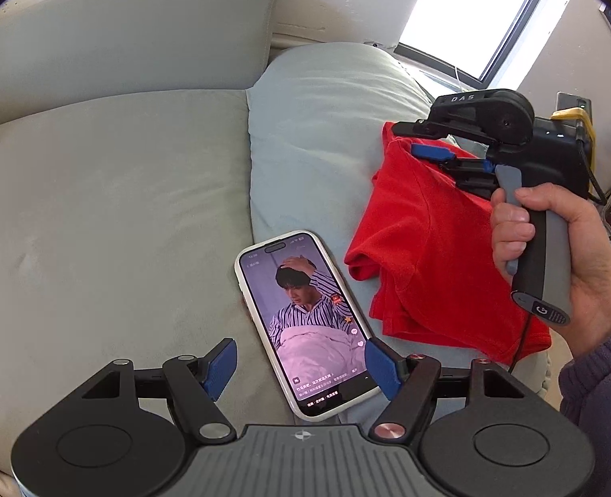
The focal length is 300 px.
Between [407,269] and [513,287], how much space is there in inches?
3.18

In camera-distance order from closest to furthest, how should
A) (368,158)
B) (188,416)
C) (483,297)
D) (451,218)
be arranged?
(188,416), (483,297), (451,218), (368,158)

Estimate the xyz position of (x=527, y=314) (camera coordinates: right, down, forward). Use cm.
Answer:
(20.3, 5.6, 21.2)

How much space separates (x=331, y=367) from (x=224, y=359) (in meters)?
0.127

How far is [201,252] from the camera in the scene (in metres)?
0.271

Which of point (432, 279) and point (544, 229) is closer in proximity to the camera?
point (544, 229)

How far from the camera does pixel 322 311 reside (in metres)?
0.241

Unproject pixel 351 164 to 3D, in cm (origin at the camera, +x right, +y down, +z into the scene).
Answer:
(4.9, -9.2, 31.5)

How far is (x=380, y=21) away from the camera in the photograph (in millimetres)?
583

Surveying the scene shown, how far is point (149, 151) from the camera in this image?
344 millimetres

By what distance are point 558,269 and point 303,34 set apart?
72.2 cm

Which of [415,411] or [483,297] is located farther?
[483,297]

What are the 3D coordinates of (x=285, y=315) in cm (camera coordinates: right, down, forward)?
(-1.7, 5.4, 23.9)

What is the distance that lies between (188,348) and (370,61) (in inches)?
21.51

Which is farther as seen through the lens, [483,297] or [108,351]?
[483,297]

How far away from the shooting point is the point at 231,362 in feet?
0.396

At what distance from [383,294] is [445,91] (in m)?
0.792

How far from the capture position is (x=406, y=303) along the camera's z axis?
201 mm

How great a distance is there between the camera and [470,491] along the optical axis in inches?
1.33

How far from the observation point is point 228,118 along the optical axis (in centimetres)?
43.4

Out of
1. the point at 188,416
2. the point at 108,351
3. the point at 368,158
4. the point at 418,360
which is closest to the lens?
the point at 188,416

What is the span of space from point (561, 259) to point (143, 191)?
1.288 feet

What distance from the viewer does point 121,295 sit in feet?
0.718
